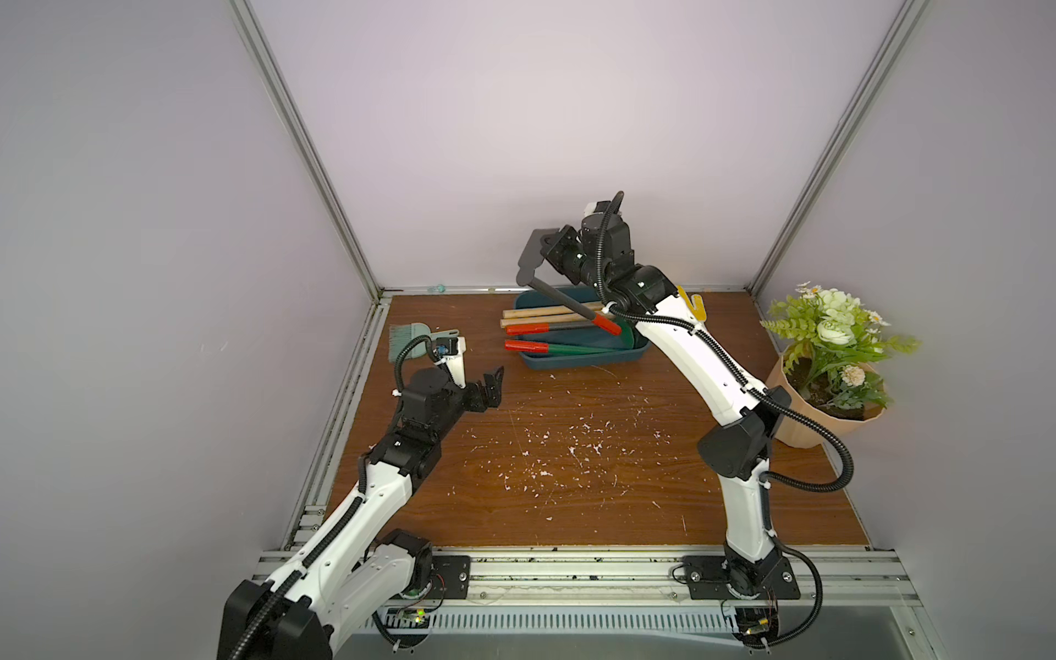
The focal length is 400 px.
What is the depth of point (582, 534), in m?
0.796
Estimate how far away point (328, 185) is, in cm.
97.8
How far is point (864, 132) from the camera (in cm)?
84.7
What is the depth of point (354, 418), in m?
0.977
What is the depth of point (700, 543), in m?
0.786
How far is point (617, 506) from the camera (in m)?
0.830
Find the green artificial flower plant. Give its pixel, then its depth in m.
(832, 345), 0.733 m
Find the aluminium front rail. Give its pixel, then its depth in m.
(544, 587), 0.743 m
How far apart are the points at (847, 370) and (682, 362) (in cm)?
51.6
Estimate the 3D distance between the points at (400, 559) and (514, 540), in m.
0.252
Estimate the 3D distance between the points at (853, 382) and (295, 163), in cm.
129.5
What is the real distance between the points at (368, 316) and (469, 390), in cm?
69.8
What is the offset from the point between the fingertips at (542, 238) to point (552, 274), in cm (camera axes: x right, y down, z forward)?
1.9, 7.4, -3.7
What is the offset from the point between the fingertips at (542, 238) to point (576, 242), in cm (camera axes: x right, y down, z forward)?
5.7, 2.5, -8.6
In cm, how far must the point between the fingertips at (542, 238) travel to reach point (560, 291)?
12.4
